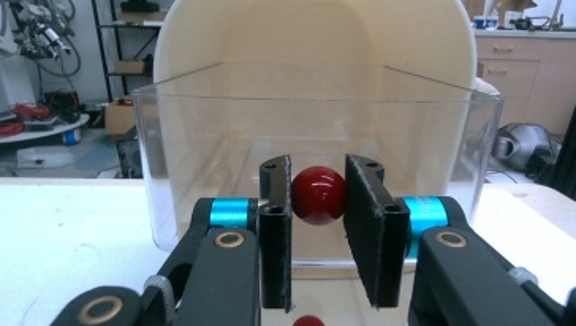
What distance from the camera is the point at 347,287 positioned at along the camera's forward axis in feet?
0.784

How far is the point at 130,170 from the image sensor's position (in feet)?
4.977

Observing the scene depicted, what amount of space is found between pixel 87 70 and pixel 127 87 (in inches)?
11.10

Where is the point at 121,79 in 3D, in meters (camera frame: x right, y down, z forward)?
(-1.218, -0.605, 2.491)

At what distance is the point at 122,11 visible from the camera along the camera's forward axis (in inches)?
93.01

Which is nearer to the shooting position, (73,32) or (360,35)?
(360,35)

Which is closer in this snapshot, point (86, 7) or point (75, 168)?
point (75, 168)

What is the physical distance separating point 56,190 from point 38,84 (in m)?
2.480

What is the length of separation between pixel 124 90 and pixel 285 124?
2.712 metres

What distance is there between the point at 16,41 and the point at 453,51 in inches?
104.45

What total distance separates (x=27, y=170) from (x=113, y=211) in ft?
6.221

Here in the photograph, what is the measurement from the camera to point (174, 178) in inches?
5.69

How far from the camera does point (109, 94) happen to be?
7.973 feet

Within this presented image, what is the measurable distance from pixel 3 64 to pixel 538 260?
2.635 meters

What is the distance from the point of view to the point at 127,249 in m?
0.291

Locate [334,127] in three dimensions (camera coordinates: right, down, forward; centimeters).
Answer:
(1.9, -1.4, 13.8)

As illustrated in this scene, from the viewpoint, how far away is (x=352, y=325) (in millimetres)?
209

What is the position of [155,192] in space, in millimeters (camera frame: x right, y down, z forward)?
(-57, 13, 147)

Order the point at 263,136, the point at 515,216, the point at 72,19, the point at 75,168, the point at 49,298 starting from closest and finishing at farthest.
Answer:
the point at 263,136, the point at 49,298, the point at 515,216, the point at 75,168, the point at 72,19

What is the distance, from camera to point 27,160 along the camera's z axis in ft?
6.128

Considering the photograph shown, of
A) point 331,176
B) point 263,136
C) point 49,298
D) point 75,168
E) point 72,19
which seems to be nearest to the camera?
point 331,176

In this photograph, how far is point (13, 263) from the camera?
10.64 inches

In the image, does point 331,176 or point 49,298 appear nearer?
point 331,176
